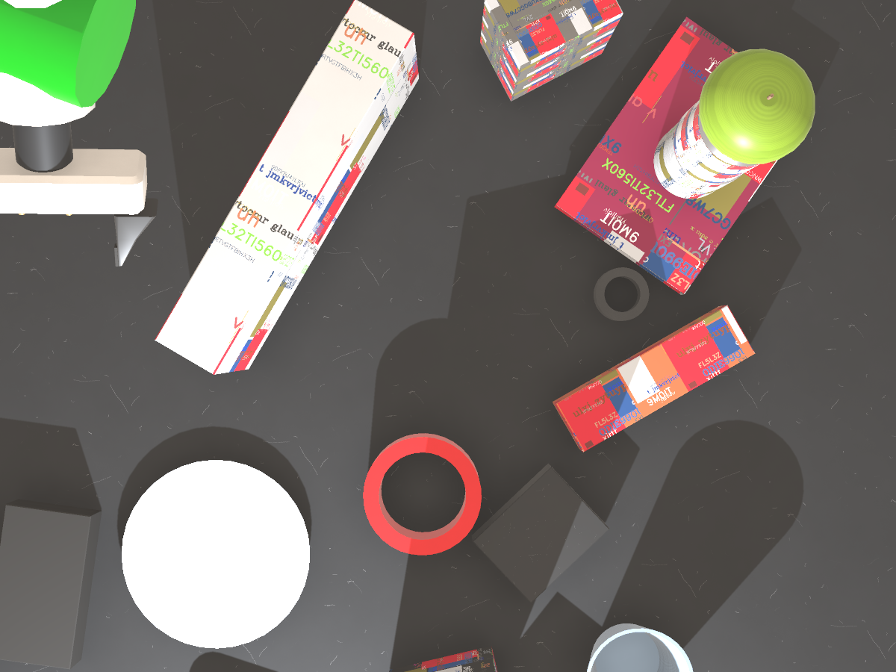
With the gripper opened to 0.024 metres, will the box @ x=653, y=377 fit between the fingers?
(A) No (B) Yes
A
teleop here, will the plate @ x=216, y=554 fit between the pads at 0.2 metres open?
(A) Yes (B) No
A
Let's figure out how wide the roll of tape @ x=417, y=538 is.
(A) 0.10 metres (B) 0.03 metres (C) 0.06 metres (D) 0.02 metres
A
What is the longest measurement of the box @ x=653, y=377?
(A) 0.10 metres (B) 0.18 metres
B
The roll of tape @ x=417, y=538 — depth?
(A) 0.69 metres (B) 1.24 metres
B
